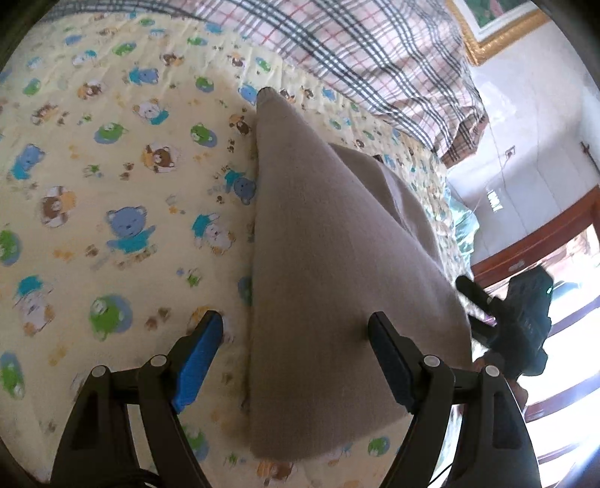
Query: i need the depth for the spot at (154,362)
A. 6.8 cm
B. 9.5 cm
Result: A. 6.8 cm
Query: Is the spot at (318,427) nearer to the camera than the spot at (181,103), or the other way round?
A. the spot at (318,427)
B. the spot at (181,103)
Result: A. the spot at (318,427)
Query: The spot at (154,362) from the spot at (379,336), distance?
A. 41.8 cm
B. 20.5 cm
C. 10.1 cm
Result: C. 10.1 cm
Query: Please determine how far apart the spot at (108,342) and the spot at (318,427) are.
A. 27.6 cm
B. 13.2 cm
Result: B. 13.2 cm
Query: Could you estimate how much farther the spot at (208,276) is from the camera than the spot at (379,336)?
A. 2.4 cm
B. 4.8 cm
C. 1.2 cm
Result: B. 4.8 cm
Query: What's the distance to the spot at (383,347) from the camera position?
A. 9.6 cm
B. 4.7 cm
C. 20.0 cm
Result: A. 9.6 cm
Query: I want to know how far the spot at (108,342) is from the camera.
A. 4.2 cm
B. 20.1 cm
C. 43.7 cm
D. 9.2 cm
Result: D. 9.2 cm
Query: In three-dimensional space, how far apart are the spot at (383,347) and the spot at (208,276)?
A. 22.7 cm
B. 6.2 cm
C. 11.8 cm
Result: C. 11.8 cm
